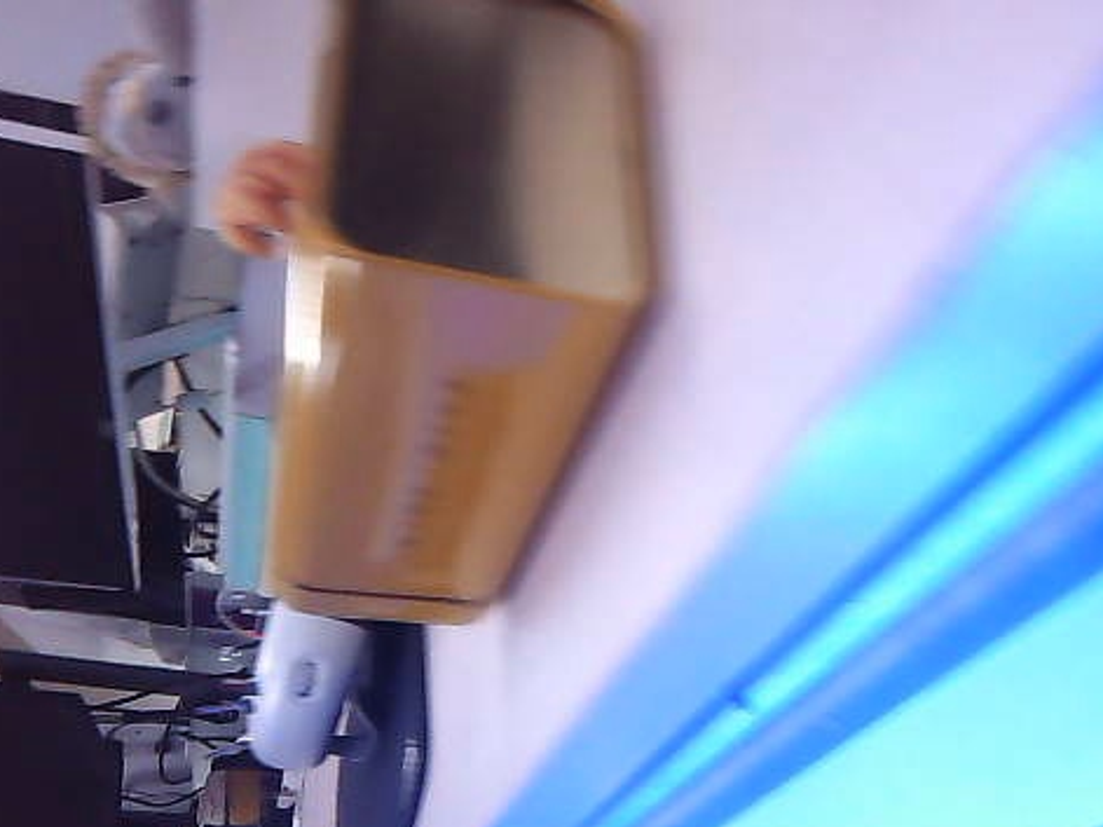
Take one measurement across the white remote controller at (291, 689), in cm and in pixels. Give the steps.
True size ~ 3.6 cm
Edge pixels: (259, 680), (342, 704)
Size in pixels = sqrt((342 - 259)**2 + (704 - 680)**2) = 86 px
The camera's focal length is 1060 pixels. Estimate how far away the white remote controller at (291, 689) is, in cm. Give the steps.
Distance from the camera = focal length * true size / size in pixels = 1060 * 3.6 / 86 = 44.4 cm
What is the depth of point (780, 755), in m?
0.232
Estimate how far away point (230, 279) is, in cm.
84.9
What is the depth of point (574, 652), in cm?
22.1
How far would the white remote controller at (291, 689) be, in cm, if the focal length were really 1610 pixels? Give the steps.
Distance from the camera = focal length * true size / size in pixels = 1610 * 3.6 / 86 = 67.4 cm
